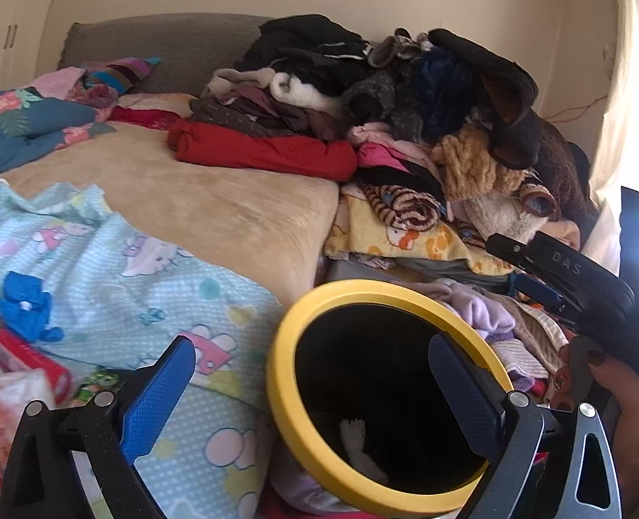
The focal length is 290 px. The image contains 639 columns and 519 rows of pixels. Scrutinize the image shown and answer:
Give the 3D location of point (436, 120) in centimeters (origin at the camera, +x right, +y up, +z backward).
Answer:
(31.8, 37.4, -66.4)

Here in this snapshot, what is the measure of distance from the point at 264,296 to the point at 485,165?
65.8cm

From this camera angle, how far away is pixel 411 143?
2.361 feet

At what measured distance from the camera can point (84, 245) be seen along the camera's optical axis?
0.248 m

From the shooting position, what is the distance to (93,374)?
0.156 metres

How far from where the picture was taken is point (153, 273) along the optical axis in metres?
0.263

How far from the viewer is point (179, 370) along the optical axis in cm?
9.0

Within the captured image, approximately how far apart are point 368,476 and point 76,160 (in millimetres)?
902

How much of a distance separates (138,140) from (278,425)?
91.4 centimetres

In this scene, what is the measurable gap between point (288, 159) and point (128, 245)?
510mm

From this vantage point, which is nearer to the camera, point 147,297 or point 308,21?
point 147,297

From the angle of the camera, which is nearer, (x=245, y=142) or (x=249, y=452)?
(x=249, y=452)

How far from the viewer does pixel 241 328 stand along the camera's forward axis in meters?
0.260

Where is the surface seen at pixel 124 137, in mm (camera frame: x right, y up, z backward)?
(-628, 399, -716)

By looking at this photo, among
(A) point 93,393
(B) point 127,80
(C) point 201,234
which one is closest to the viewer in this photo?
(A) point 93,393

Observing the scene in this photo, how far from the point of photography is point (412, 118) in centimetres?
67.0

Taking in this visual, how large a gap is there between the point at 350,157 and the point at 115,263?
0.684 m

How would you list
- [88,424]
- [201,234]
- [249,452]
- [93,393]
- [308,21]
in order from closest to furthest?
[88,424] → [93,393] → [249,452] → [201,234] → [308,21]

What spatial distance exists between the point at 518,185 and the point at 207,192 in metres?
0.779

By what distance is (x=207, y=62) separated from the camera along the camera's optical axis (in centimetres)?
108.3

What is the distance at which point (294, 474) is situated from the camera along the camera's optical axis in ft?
0.724

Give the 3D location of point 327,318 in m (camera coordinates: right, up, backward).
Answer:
(0.009, -0.062, -0.303)
